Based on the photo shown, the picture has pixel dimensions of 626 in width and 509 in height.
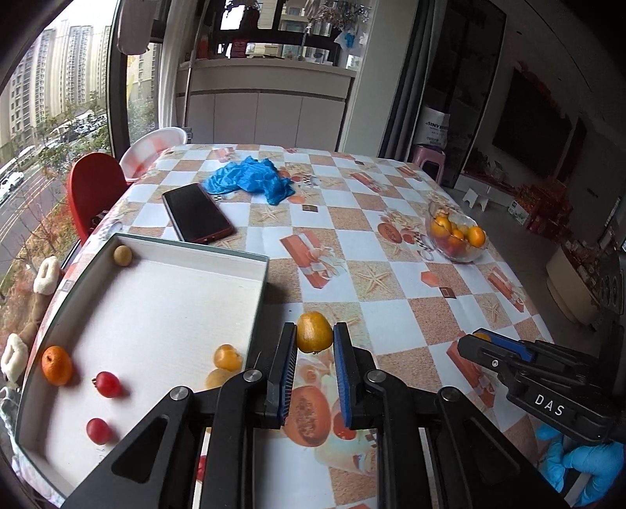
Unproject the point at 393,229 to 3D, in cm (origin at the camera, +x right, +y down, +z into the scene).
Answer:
(13.1, -6.5, 38.7)

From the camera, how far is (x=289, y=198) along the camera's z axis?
1.299ft

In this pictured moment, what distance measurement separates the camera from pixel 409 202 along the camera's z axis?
485 mm

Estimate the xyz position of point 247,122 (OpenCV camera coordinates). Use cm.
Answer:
(-45.2, -95.6, 133.7)

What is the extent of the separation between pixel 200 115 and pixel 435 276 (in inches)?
64.44

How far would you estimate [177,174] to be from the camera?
0.409m

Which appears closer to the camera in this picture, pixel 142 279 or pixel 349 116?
pixel 142 279

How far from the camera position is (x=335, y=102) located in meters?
1.326

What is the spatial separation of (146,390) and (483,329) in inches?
11.46

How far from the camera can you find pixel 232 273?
0.250 meters

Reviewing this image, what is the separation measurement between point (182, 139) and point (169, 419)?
1254mm

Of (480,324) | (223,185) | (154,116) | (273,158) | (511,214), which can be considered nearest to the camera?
(480,324)

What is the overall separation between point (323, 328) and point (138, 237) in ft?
0.822

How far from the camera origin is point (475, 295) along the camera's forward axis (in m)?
0.306

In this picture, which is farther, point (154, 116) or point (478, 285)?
point (154, 116)

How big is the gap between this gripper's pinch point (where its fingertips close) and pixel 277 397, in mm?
65

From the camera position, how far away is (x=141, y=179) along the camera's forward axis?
372 millimetres

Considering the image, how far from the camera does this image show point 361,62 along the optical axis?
1.053 metres

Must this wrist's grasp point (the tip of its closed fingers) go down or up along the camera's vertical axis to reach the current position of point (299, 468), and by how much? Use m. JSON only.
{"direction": "down", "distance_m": 0.115}

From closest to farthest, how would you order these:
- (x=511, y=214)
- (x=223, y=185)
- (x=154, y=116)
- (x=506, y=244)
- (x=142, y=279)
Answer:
(x=142, y=279)
(x=223, y=185)
(x=154, y=116)
(x=506, y=244)
(x=511, y=214)

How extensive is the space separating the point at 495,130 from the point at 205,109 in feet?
9.240

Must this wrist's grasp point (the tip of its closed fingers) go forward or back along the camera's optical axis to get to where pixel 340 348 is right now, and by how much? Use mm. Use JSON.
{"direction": "back", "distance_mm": 36}

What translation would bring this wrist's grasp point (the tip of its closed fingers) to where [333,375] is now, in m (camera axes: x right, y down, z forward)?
(0.015, 0.060, 0.067)

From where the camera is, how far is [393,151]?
59.18 inches

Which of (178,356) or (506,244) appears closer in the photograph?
(178,356)

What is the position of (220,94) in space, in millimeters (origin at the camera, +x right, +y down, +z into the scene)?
(-605, -1096, 1156)

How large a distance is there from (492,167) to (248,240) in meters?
3.067
